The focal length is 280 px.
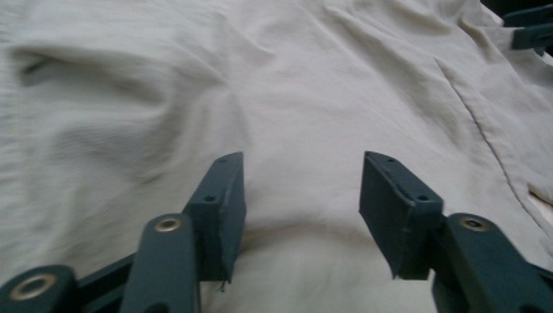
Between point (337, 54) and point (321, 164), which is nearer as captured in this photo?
point (321, 164)

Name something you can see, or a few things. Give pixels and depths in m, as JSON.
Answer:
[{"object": "fabric", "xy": [296, 189], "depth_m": 0.154}]

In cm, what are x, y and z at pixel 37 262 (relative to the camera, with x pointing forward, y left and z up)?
(9.0, 7.6, -3.4)

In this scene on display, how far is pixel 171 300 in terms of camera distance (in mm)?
47

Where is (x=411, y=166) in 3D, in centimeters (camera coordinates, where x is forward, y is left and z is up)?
(19.7, -9.4, -0.7)

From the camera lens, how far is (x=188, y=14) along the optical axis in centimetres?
16.7

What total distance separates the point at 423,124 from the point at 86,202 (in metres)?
0.225

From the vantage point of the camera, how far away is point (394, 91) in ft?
0.764

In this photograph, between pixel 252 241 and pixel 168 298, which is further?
pixel 252 241

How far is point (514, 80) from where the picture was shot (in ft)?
1.120

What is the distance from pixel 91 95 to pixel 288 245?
11.2 cm

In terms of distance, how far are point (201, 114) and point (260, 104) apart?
54 millimetres

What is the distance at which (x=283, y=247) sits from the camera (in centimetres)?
13.6

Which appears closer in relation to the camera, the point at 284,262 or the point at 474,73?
the point at 284,262

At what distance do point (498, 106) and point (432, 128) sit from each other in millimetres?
132

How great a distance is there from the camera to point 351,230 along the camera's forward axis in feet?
0.506

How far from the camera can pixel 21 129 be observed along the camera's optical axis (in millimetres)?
115

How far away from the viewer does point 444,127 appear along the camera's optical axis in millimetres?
226
